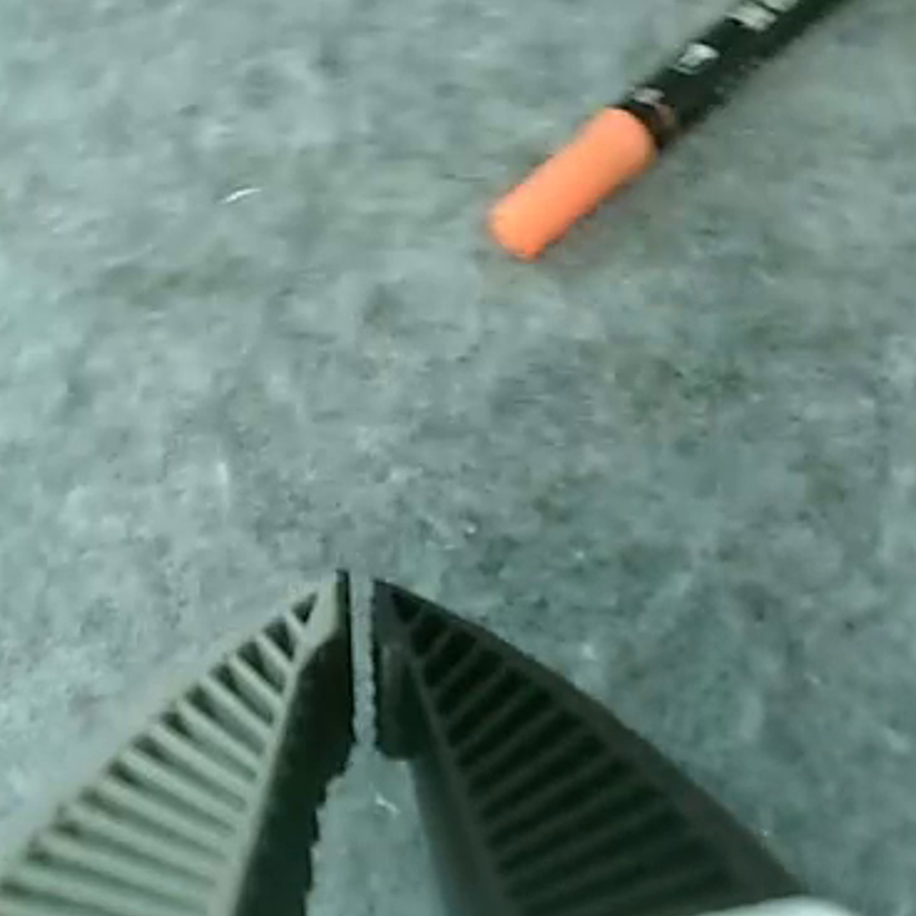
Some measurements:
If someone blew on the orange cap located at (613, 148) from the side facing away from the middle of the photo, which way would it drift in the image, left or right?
left
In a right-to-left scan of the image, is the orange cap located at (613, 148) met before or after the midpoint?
before
